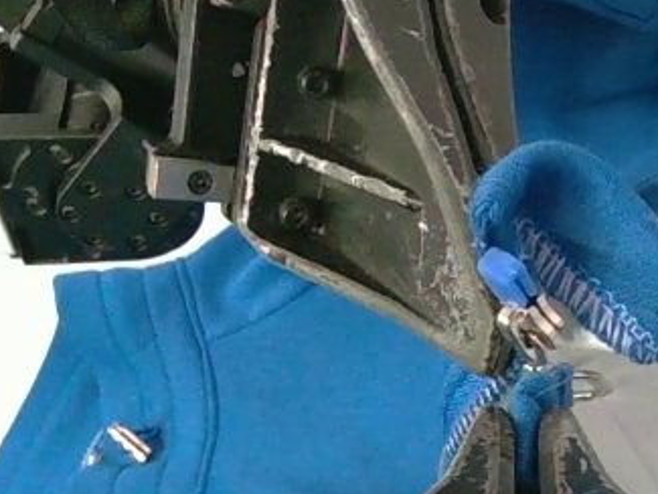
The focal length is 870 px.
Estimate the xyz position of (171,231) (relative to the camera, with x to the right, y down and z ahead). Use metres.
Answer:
(-0.051, -0.004, 0.318)

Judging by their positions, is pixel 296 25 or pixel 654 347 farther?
pixel 296 25

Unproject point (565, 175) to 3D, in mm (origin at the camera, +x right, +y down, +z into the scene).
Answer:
(39, -12, 143)

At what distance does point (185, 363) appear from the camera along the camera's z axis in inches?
18.08

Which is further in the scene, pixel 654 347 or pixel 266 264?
pixel 266 264

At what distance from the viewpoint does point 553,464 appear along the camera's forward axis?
0.348 feet

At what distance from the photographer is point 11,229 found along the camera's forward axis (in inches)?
12.70

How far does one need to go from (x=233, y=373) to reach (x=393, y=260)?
27.4 cm

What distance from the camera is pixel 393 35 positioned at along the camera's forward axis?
6.90 inches

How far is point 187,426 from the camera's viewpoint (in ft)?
1.437

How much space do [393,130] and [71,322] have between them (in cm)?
34.7

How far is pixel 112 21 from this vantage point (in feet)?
0.899

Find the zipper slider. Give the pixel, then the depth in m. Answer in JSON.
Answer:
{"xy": [533, 324], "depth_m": 0.145}

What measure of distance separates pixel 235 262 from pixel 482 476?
0.388m

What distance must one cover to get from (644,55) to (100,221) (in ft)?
0.853

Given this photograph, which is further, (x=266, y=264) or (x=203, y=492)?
(x=266, y=264)

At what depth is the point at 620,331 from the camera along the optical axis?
142 millimetres

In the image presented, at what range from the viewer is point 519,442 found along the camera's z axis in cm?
12.0
